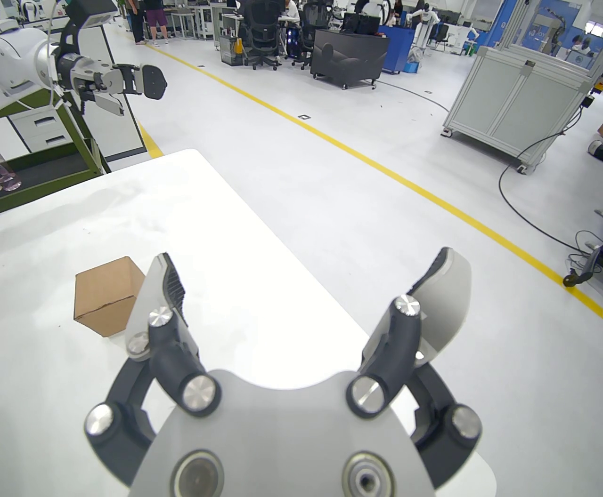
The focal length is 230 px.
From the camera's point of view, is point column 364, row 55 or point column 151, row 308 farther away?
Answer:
My answer is point column 364, row 55.
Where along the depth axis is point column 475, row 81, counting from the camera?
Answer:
Roughly 2.08 meters from the viewpoint.
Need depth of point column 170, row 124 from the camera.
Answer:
Roughly 2.13 meters.
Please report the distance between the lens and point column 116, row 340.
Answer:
Point column 116, row 340 sits about 0.35 meters away.
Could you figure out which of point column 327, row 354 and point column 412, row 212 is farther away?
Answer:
Looks like point column 412, row 212.
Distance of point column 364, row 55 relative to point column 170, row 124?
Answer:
About 2.66 meters, straight-line.
